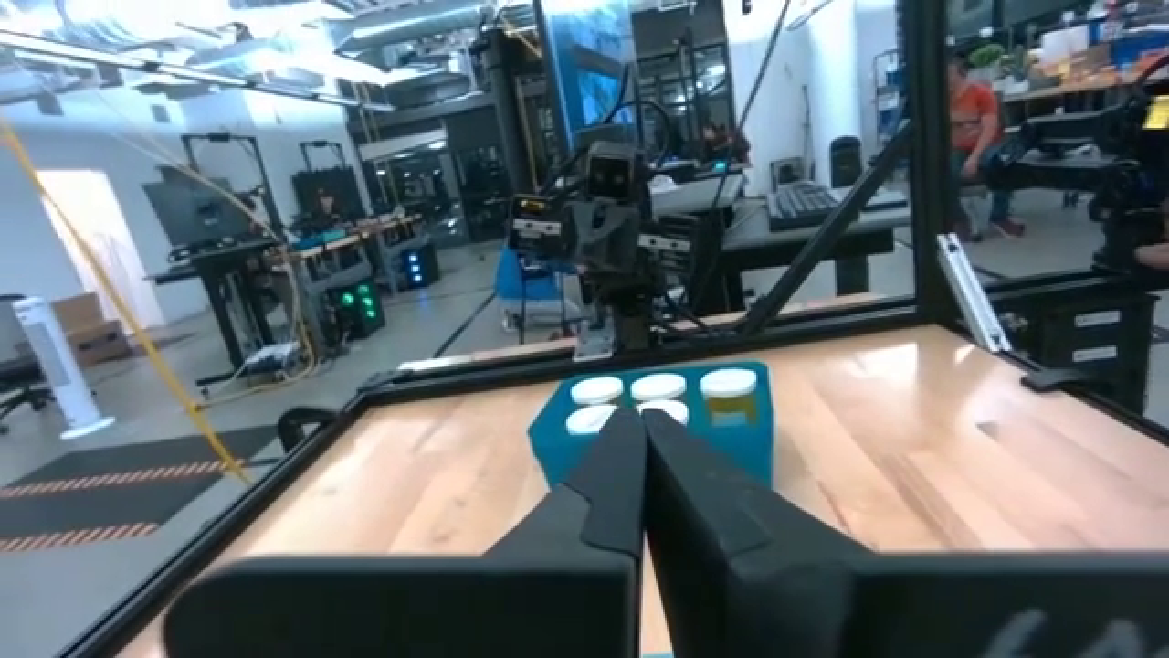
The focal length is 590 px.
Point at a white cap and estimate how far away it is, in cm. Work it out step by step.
Position in the image: (660, 386)
Endpoints: (630, 390), (685, 383)
Size in the image = sqrt((685 - 630)**2 + (390 - 383)**2) = 55 px
True size ~ 4.5 cm
Depth = focal length * true size / size in the image = 590 * 4.5 / 55 = 48.3 cm
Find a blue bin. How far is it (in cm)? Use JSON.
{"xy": [744, 445], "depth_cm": 40.7}
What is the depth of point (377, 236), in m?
5.240
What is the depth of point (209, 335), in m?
5.215
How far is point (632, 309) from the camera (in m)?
0.731
